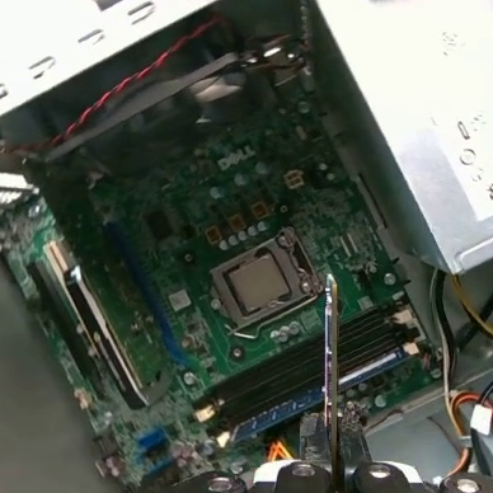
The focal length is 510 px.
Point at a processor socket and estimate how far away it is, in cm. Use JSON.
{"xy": [271, 278], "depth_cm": 34.6}
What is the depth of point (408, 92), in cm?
20.3
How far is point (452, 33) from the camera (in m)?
0.201
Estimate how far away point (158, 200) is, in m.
0.353
